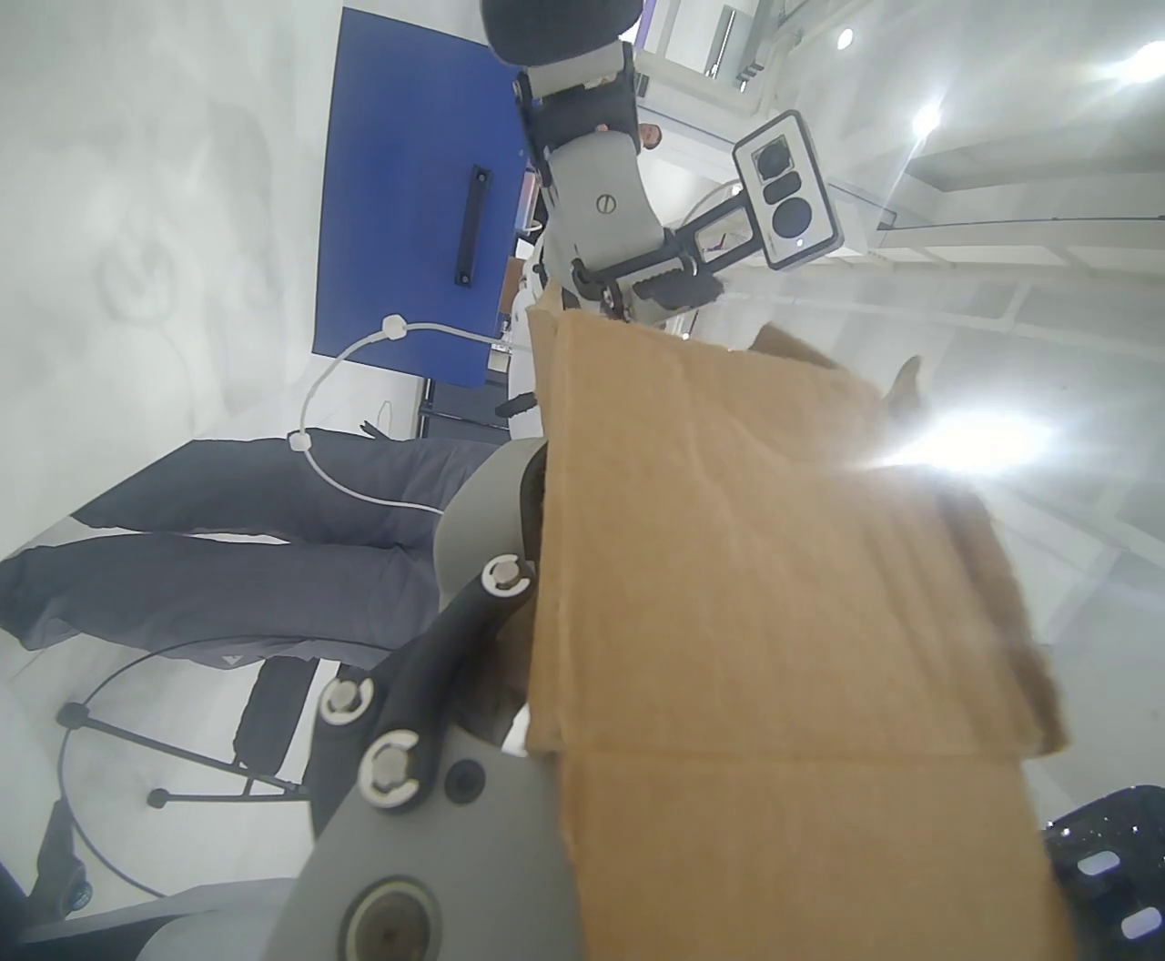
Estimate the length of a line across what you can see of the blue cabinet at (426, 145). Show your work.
Physical size ≈ 32.9 cm
Edges: (410, 320), (438, 32)
Size in pixels = √((438 - 410)² + (320 - 32)²) = 289 px
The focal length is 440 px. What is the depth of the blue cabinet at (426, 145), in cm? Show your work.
Depth = focal length × physical size / size in pixels = 440 × 32.9 / 289 = 50.1 cm
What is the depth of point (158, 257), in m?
0.237
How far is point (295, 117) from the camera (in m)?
0.339
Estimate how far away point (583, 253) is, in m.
0.195
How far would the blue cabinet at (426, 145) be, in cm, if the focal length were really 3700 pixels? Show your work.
Depth = focal length × physical size / size in pixels = 3700 × 32.9 / 289 = 421.2 cm
